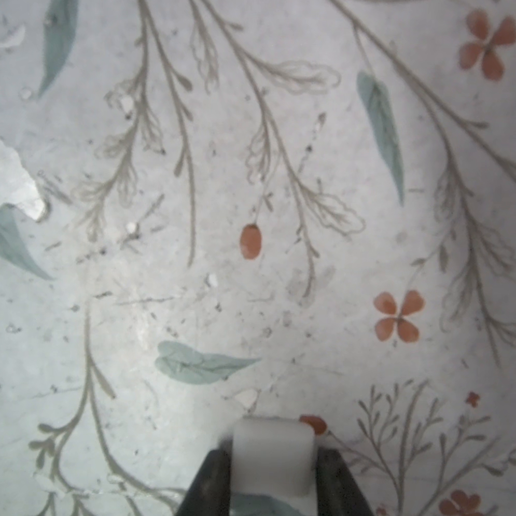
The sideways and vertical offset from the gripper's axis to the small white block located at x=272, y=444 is 0.1 cm left and 0.8 cm up.
